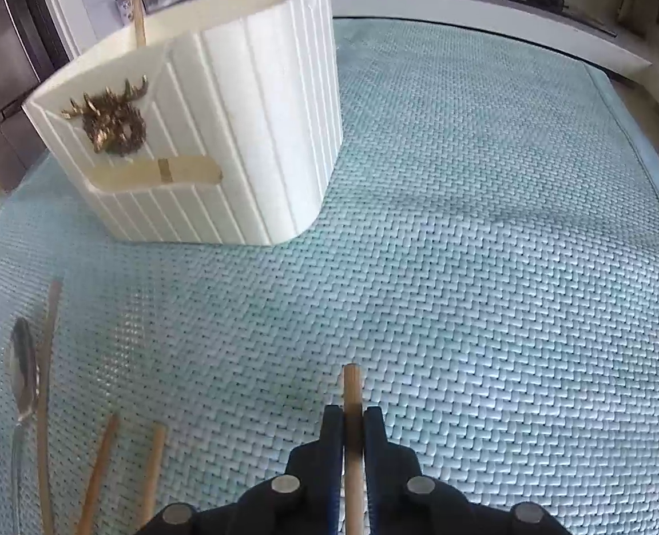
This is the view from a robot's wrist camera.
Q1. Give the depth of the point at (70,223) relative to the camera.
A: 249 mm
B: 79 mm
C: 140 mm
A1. A

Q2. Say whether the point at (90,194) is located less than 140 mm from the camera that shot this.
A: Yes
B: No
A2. B

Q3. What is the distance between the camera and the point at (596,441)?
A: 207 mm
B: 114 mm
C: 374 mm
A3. B

